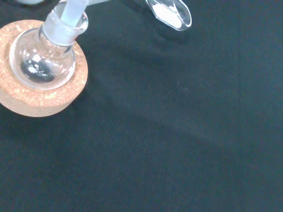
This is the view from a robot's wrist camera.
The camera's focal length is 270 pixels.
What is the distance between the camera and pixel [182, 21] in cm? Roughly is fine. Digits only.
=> 36
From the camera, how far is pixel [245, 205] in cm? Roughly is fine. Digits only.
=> 34
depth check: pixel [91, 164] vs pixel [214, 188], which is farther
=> pixel [214, 188]
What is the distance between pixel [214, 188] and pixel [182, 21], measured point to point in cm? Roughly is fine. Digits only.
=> 22
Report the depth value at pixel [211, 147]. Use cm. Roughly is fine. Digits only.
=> 34
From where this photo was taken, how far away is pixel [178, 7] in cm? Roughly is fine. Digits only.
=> 36
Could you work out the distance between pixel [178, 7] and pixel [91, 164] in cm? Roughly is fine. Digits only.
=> 23
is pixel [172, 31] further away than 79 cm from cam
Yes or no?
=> No
